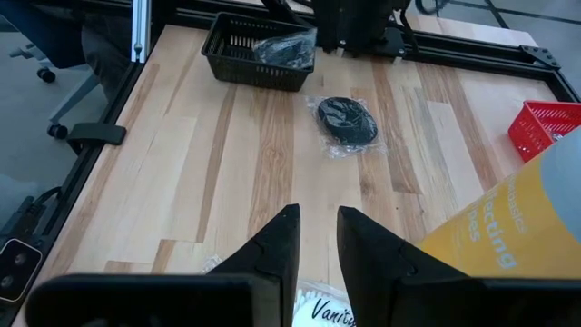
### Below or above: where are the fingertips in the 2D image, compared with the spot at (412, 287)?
above

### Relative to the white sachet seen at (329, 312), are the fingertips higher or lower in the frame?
higher

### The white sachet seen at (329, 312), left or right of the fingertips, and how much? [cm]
right by 2.4

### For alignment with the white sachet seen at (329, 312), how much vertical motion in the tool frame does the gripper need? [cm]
down by 16.2

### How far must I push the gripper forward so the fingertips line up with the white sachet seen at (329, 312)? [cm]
10.5

